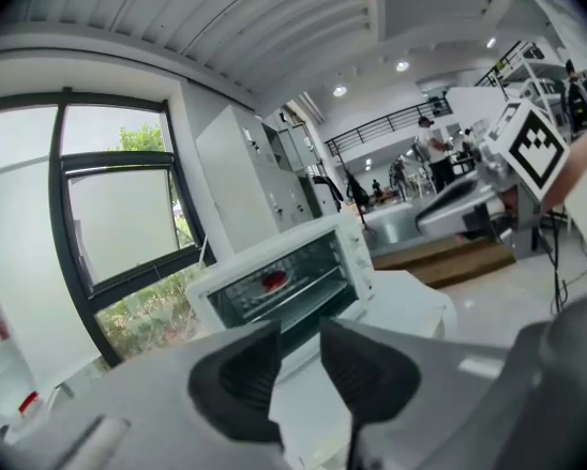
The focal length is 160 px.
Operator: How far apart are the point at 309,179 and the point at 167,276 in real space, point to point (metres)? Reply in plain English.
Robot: The real-world distance between the point at 309,179 and the point at 167,276 is approximately 1.31 metres.
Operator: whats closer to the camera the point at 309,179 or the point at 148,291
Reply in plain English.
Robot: Between the point at 309,179 and the point at 148,291, the one more in the foreground is the point at 148,291.
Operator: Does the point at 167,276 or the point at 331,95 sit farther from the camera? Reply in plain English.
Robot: In this photo, of the point at 167,276 and the point at 331,95, the more distant one is the point at 331,95.
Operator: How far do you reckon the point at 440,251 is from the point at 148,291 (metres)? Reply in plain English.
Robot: The straight-line distance between the point at 440,251 and the point at 148,291 is 2.41 metres.
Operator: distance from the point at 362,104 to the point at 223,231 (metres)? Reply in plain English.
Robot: distance from the point at 362,104 to the point at 223,231 is roughly 7.38 metres
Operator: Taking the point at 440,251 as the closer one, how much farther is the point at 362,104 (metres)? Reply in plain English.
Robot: In this image, the point at 362,104 is behind the point at 440,251 by roughly 3.94 metres.
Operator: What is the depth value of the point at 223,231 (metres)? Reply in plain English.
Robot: Looking through the camera, the point at 223,231 is about 1.06 metres away.
